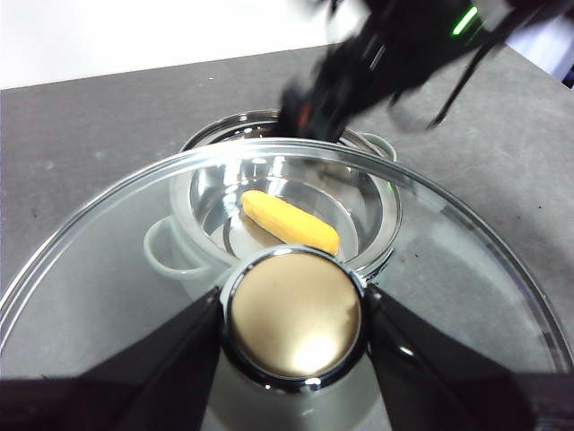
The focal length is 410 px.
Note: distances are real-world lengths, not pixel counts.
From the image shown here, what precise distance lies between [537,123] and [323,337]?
2.805 ft

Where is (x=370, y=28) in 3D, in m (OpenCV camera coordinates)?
(0.055, -0.135, 0.294)

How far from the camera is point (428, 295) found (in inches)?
20.13

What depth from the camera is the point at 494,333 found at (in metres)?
0.488

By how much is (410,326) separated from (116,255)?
46.0cm

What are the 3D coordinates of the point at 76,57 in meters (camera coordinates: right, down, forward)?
(-0.361, -0.263, 0.681)

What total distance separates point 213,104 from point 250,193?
316 mm

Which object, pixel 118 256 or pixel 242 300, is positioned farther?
pixel 118 256

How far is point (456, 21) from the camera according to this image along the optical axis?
27.2cm

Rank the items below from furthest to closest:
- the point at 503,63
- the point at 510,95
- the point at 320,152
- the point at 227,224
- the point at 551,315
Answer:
the point at 503,63, the point at 510,95, the point at 227,224, the point at 320,152, the point at 551,315

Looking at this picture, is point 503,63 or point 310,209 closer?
point 310,209

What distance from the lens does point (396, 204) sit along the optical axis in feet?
1.407

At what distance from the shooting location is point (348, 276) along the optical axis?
121 millimetres

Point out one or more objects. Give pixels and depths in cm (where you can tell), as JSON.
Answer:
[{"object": "corn", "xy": [290, 221], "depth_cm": 43.0}, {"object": "glass lid", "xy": [108, 260]}, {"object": "pot", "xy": [193, 238], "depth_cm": 35.7}]

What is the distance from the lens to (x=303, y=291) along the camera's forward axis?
11.7 centimetres

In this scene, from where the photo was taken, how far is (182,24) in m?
0.726

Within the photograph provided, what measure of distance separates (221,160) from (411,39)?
16.6 cm

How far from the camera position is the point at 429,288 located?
519mm
